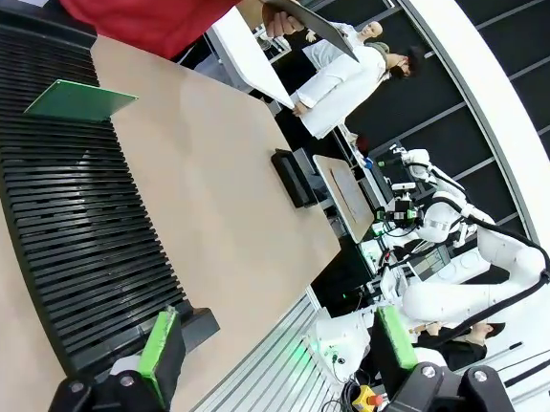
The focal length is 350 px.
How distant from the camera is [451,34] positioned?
402.4 centimetres

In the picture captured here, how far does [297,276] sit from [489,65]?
4.794 m

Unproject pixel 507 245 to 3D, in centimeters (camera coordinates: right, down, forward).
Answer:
(69.2, 11.0, 86.5)

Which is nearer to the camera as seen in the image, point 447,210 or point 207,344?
point 207,344

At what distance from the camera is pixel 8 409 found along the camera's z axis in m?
0.164

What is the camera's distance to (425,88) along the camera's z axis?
4483 mm

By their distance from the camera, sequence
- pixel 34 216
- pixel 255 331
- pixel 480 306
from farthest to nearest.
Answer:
pixel 480 306, pixel 255 331, pixel 34 216

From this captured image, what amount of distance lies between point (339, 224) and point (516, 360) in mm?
2822

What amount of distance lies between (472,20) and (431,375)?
5.538 meters

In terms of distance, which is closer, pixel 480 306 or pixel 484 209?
pixel 480 306

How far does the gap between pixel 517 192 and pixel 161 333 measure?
5.237 metres

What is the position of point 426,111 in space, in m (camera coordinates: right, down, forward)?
(2.161, -1.378, 4.531)

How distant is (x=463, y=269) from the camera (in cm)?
410.9

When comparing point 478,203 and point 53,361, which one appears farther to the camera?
point 478,203

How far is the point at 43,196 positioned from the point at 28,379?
0.167m

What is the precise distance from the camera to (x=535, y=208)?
387.9 centimetres

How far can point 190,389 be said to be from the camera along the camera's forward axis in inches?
13.70

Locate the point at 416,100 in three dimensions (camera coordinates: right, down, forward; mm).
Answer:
(2030, -1533, 4558)

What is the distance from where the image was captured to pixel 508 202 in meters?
4.247

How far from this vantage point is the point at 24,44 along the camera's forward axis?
0.316m

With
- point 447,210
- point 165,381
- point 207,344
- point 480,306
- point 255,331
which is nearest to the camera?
point 165,381

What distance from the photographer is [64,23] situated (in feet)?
1.220

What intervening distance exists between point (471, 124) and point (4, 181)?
5223mm
